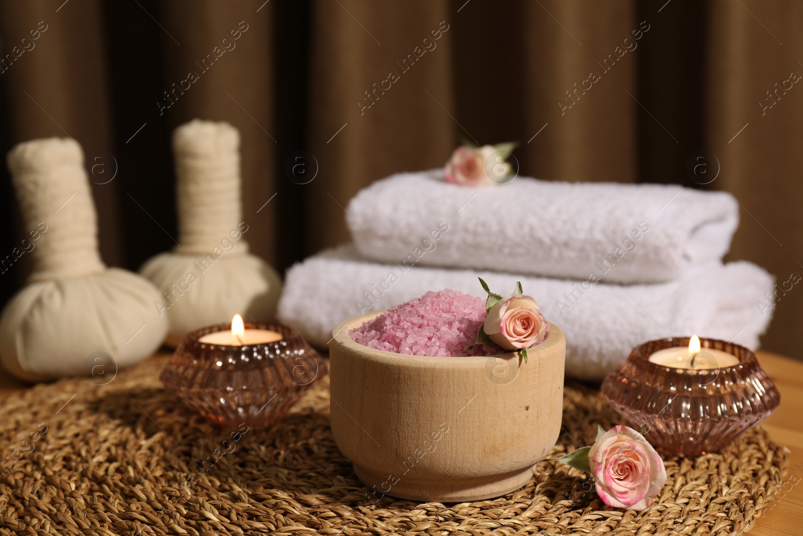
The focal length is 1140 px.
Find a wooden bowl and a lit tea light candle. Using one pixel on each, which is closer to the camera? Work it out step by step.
Wooden bowl: at (445, 417), depth ≈ 45.6 cm
Lit tea light candle: at (693, 357), depth ≈ 52.2 cm
Compare the depths: 45.6 < 52.2
Closer: wooden bowl
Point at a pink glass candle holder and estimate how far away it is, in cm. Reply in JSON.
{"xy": [690, 398], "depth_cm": 50.6}
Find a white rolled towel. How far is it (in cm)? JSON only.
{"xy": [576, 313], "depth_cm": 58.7}
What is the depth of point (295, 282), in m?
0.658
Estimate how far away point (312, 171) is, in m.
0.758
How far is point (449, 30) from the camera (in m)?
0.755
